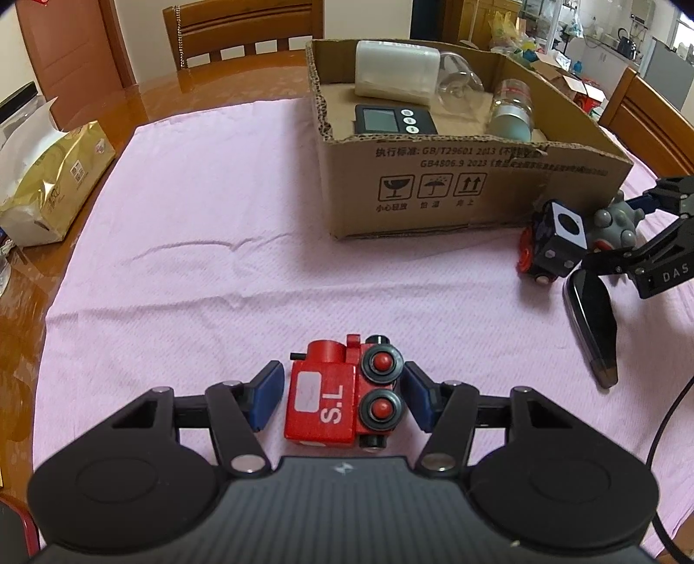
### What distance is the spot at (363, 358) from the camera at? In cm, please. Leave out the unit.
13.0

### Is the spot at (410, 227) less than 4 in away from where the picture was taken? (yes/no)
No.

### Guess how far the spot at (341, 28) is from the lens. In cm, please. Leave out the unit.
145.2

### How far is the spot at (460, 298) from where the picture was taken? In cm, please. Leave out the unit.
18.3

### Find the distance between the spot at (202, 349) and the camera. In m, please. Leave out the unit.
0.165

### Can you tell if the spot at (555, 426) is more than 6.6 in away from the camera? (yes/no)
No.

